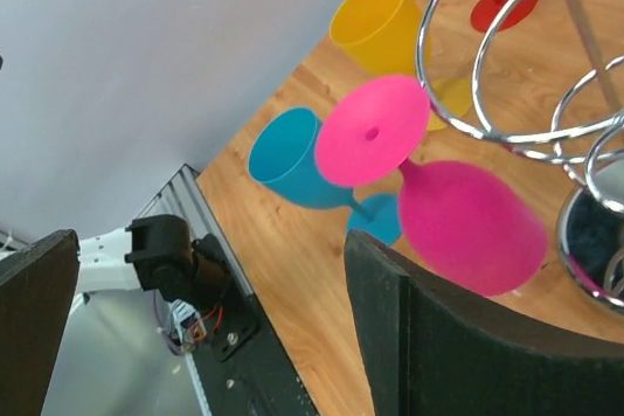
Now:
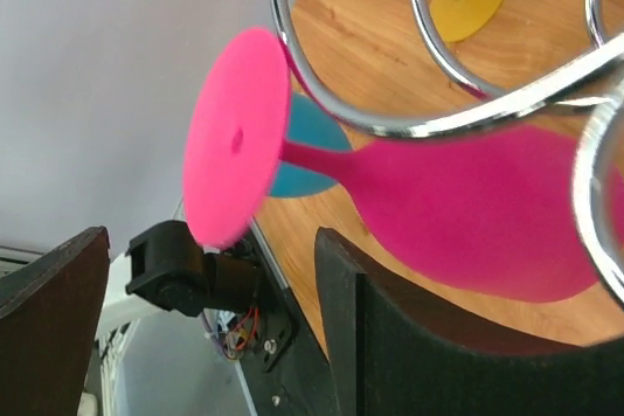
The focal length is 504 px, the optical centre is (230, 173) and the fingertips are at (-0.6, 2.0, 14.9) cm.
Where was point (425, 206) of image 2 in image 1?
[446, 211]
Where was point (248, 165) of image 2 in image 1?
[382, 147]
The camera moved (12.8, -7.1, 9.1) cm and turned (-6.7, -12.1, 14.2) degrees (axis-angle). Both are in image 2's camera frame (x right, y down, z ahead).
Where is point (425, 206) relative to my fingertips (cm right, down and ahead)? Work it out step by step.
Match in image 1: (446, 211)
Lens distortion: small
Corrected for the turn = (446, 211) rotated by (6.7, 12.1, -14.2) degrees = (583, 78)
Parallax in x = 583 − 425 = 158 px
Pixels from centre = 583 − 230 = 353 px
Depth = (focal length × move right − pixels from centre × move ahead) ÷ parallax = (504 × 12.8 − 353 × 9.1) ÷ 158 = (6451.2 − 3212.3) ÷ 158 = 3238.9 ÷ 158 = 20.5 cm
Right of the camera = (x − centre x) × depth ÷ focal length = (425 − 230) × 20.5 ÷ 504 = 7.9 cm
Down from the camera = (y − centre y) × depth ÷ focal length = (206 − 173) × 20.5 ÷ 504 = 1.3 cm
From the fingertips = (right, down, depth) − fingertips = (7.9, 1.3, 20.5) − (-0.6, 2.0, 14.9) = (8.5, -0.7, 5.6) cm
Between the fingers? no
